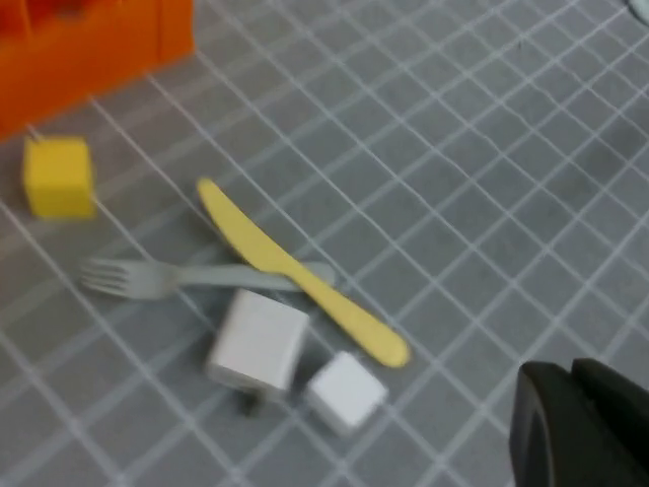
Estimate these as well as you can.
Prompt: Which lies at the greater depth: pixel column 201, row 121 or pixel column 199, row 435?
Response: pixel column 201, row 121

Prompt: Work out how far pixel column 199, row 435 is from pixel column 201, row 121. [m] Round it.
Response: 0.25m

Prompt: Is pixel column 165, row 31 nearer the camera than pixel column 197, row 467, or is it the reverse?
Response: pixel column 197, row 467

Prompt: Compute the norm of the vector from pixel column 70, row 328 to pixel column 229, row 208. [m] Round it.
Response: 0.13m

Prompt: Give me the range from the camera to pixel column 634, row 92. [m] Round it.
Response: 0.63m

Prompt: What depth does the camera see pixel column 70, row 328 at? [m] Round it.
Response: 0.37m

